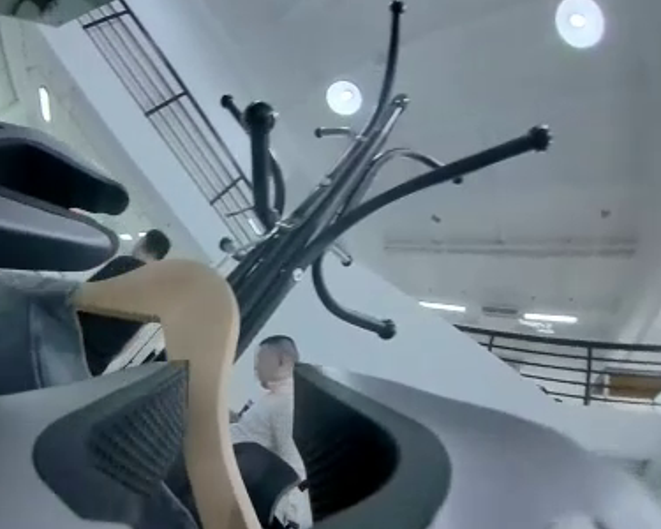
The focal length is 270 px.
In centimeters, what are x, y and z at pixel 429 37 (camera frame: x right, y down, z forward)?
(161.6, -308.8, 309.3)

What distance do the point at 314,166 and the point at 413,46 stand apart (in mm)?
2742

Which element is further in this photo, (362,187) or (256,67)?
(256,67)

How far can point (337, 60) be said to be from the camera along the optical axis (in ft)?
12.370

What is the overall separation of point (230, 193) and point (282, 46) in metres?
2.800

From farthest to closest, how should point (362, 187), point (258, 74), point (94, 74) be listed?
point (258, 74) > point (94, 74) > point (362, 187)

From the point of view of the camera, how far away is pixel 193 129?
304.2cm

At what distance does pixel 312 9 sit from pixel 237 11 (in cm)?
131.9

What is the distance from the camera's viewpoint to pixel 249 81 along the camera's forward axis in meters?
3.797

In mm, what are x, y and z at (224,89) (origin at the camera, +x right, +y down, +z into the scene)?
(-1531, -2788, 3421)

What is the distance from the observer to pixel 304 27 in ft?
11.228

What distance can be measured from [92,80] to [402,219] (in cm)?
587.8

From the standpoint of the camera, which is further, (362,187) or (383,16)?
(383,16)

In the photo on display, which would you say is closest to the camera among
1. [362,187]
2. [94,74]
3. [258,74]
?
[362,187]

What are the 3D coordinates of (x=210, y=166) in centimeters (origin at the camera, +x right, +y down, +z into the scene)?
(-166.6, -140.9, 335.7)

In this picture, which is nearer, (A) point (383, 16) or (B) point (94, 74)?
(B) point (94, 74)

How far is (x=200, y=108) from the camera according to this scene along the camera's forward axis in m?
3.033

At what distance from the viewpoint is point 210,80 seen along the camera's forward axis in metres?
3.194

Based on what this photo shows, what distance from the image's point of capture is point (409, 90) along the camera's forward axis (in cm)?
380.3

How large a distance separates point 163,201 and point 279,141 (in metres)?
2.592

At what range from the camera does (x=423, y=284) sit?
22.275ft

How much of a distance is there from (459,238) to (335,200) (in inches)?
232.65

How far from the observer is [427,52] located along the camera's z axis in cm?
326.1
